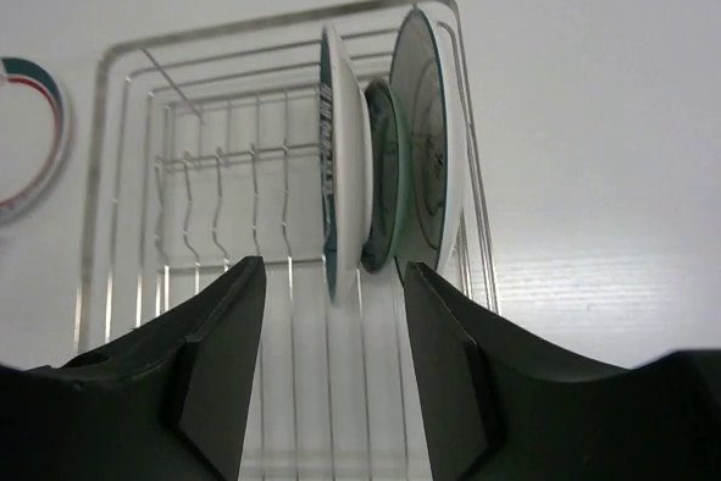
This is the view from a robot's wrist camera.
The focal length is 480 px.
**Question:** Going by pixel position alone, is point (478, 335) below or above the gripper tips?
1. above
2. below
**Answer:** 2

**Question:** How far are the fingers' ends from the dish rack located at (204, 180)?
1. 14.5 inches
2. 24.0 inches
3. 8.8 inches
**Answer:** 1

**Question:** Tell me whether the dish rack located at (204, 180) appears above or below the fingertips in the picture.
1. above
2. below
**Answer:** 1

